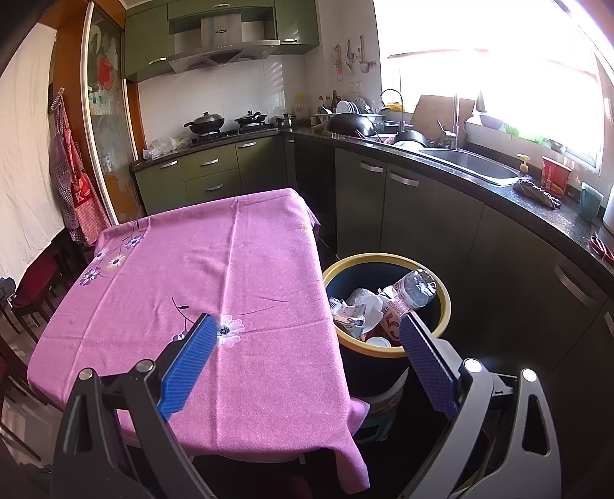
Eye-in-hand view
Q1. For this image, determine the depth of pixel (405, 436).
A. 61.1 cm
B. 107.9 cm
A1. A

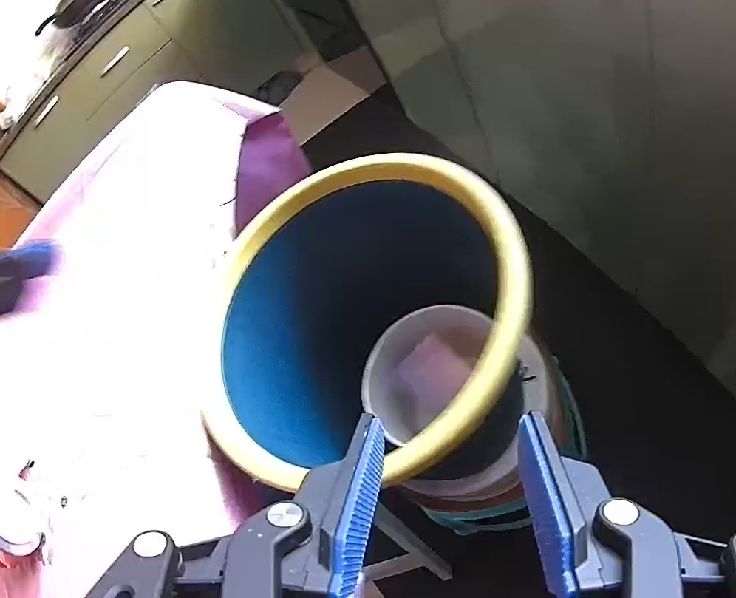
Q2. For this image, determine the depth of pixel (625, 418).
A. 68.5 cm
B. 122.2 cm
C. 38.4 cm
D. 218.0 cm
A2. A

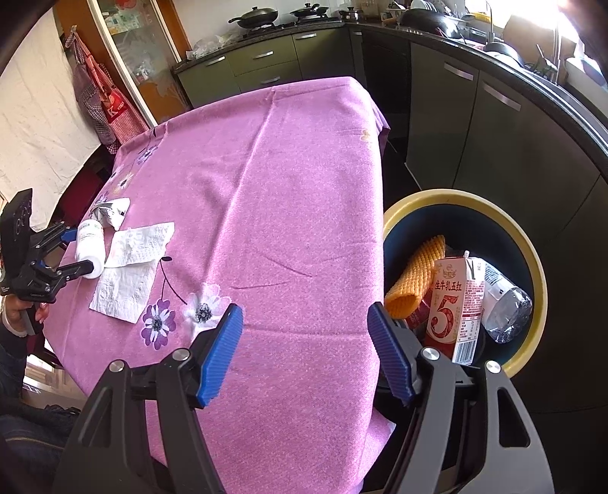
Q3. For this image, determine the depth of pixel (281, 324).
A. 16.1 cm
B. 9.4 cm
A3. A

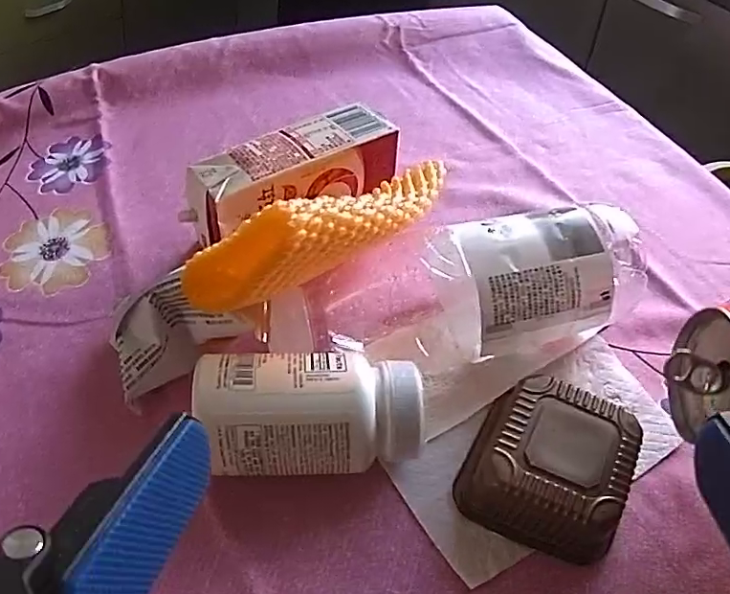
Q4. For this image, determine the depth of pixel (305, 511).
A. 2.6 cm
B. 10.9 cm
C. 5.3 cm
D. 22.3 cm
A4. D

